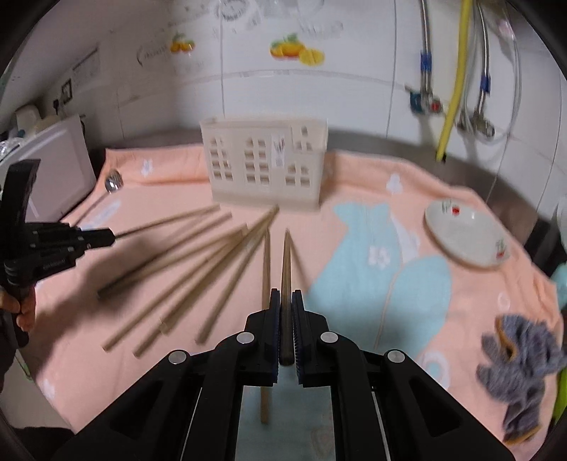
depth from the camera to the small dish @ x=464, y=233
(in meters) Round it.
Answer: 0.30 meters.
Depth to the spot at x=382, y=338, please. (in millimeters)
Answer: 184 millimeters.
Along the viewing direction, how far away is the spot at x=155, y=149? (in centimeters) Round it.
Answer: 42 centimeters.
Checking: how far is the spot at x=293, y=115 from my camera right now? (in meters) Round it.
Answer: 0.37 meters.
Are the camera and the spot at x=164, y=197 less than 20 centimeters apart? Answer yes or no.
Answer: No.
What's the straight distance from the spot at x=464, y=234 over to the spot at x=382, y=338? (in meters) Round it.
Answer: 0.28 meters.
